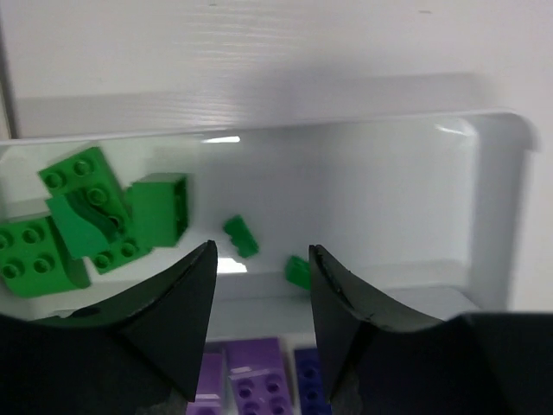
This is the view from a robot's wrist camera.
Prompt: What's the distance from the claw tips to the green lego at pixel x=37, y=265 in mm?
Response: 121 mm.

